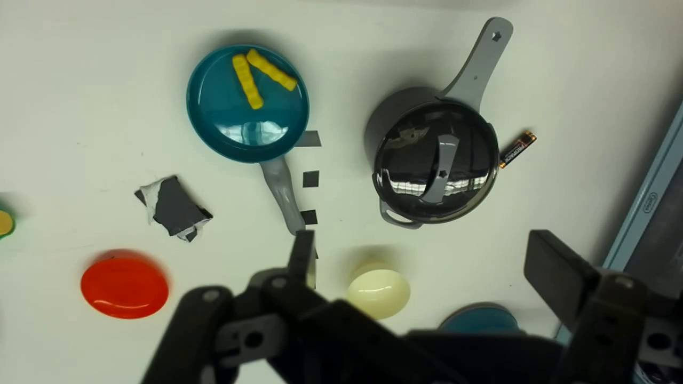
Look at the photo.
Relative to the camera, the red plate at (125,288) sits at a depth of 18.7 inches.
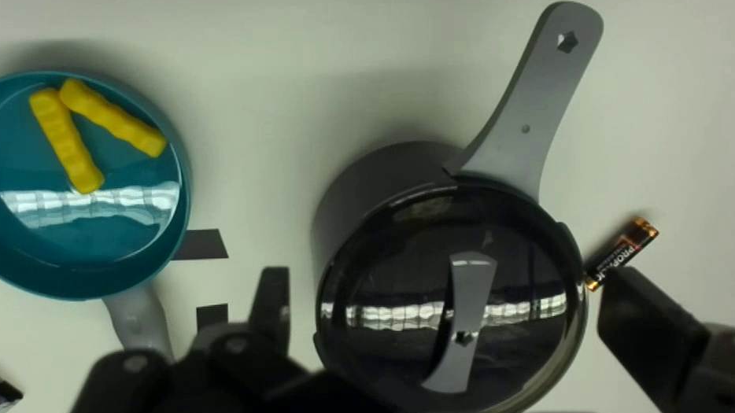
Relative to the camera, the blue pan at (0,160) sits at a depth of 10.6 inches.
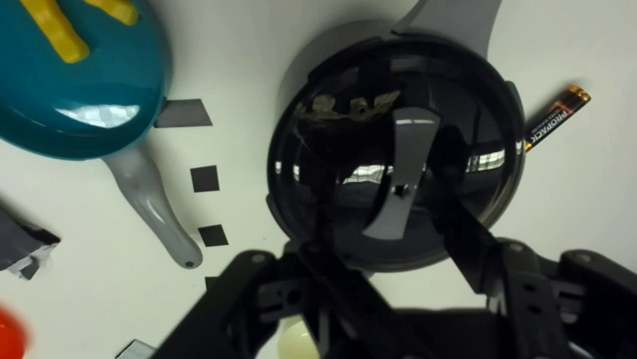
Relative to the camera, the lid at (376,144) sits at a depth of 5.8 inches.
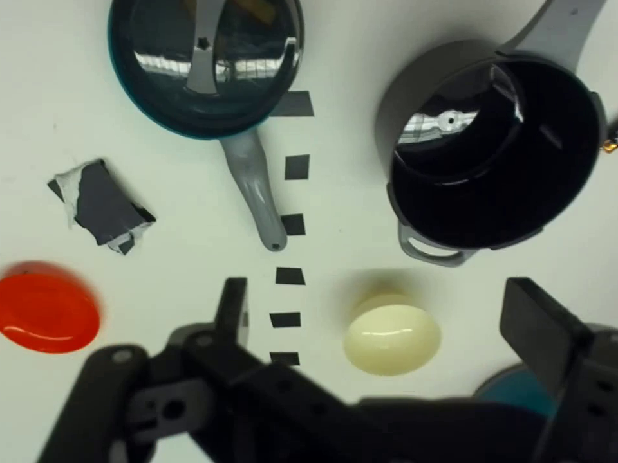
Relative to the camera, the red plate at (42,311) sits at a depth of 16.1 inches.
